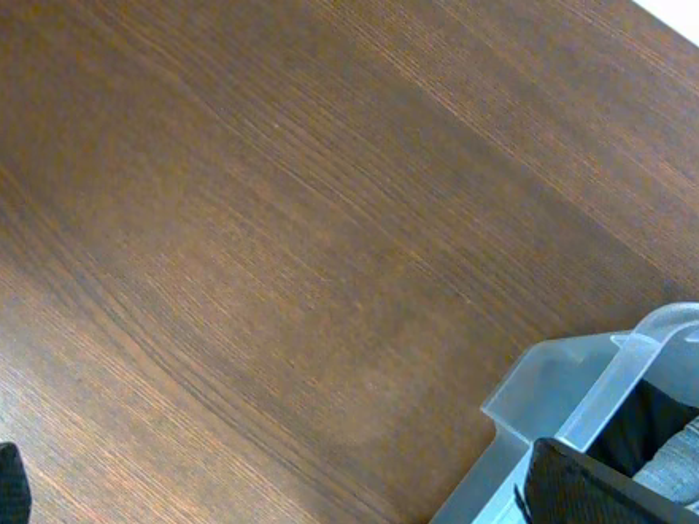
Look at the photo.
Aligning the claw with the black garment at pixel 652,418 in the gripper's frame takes 20.6 cm to the right and 11.7 cm down.
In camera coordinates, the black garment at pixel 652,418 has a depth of 28.3 cm.
